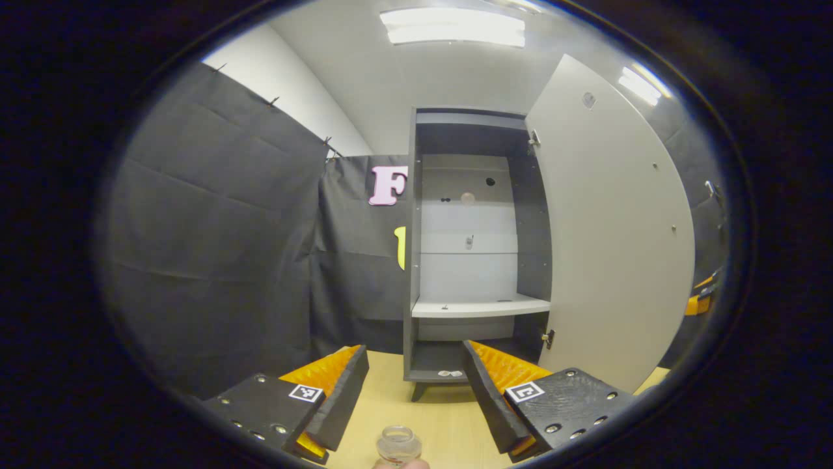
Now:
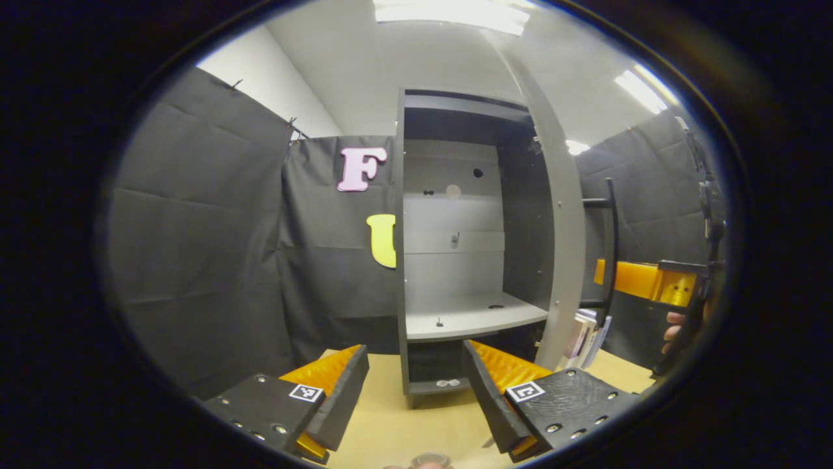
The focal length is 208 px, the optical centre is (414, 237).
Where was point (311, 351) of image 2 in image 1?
[328, 348]
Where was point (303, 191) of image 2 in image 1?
[338, 203]
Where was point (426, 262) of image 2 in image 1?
[441, 261]
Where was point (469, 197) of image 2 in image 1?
[482, 203]
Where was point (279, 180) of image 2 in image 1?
[316, 192]
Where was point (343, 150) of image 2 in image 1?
[374, 168]
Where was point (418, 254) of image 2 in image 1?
[434, 254]
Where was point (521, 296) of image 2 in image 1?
[531, 294]
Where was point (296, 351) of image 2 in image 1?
[314, 347]
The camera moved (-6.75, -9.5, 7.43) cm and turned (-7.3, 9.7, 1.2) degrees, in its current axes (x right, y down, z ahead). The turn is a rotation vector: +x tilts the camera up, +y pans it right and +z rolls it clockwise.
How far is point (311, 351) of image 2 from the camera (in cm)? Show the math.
Same point in image 1: (328, 348)
Lens distortion: too large to triangulate
Depth ≈ 98.9 cm
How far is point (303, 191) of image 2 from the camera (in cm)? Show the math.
Same point in image 1: (338, 203)
Lens distortion: too large to triangulate
Depth ≈ 106.3 cm
